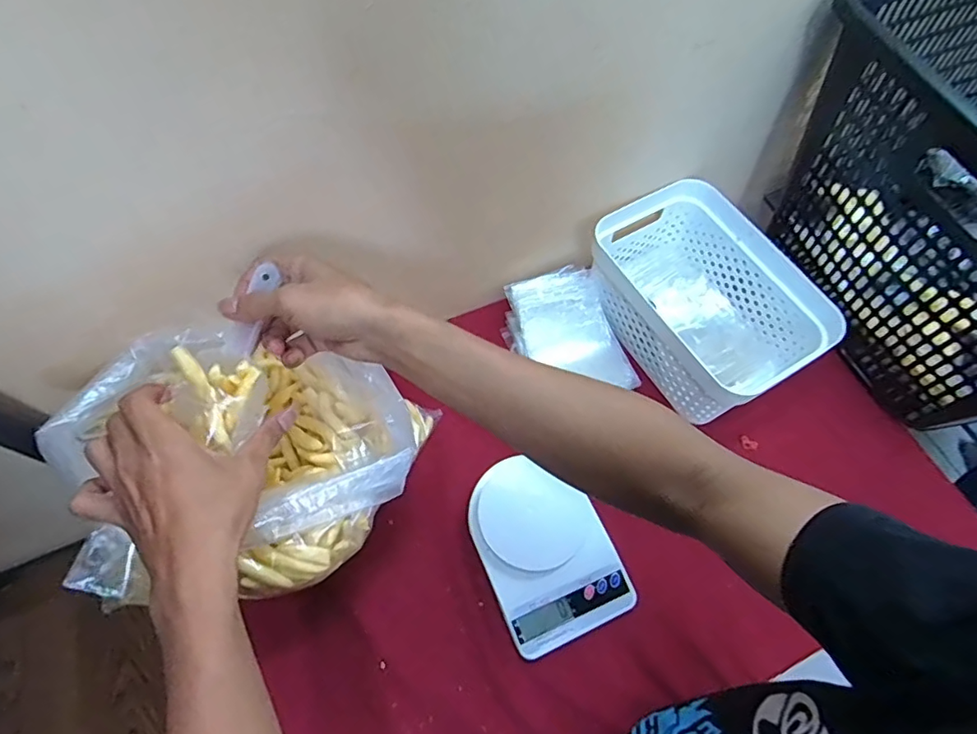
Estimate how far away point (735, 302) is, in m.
0.591
